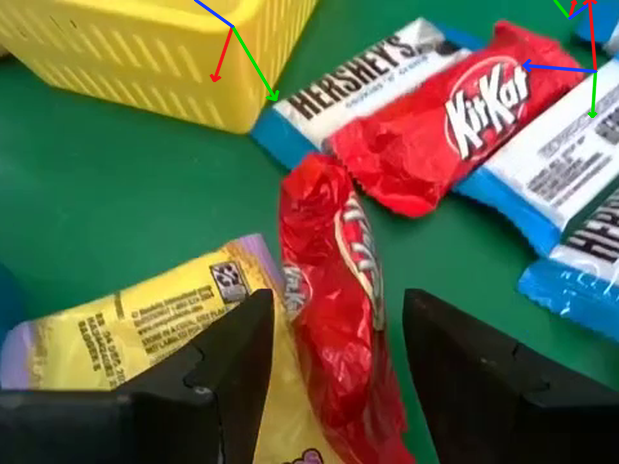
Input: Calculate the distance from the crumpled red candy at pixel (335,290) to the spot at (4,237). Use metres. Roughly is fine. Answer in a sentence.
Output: The actual distance between the crumpled red candy at pixel (335,290) and the spot at (4,237) is close to 0.11 m.
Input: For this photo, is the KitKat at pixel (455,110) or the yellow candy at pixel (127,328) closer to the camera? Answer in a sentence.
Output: The nearer to the camera, of the KitKat at pixel (455,110) and the yellow candy at pixel (127,328), is the yellow candy.
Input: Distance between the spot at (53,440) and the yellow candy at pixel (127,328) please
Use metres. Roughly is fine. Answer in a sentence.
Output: The vector from the spot at (53,440) to the yellow candy at pixel (127,328) has a length of 0.08 m.
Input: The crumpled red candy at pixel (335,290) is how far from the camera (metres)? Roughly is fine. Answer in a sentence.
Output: The z-distance from the camera to the crumpled red candy at pixel (335,290) is 0.10 m.
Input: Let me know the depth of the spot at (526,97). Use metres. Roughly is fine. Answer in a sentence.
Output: The distance from the camera to the spot at (526,97) is 0.14 m.
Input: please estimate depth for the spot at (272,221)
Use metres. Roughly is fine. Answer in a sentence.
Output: The range from the camera to the spot at (272,221) is 0.14 m.
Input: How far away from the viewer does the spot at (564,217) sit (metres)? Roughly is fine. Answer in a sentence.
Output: Measured from the camera, the spot at (564,217) is 0.13 m away.
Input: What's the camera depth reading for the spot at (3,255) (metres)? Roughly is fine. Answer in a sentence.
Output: The spot at (3,255) lies at roughly 0.13 m from the camera.
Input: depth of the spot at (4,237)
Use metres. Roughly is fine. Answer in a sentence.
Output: From the viewpoint of this photo, the spot at (4,237) is 0.13 m away.
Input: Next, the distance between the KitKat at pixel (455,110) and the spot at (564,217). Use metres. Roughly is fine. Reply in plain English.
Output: Straight-line distance, the KitKat at pixel (455,110) to the spot at (564,217): 0.05 m.
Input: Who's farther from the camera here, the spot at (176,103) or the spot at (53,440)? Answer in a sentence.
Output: In terms of distance to the camera, between the spot at (176,103) and the spot at (53,440) the larger belongs to the spot at (176,103).
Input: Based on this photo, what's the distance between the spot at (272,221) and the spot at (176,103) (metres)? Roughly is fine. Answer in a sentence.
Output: The spot at (272,221) and the spot at (176,103) sit about 0.05 m from each other.
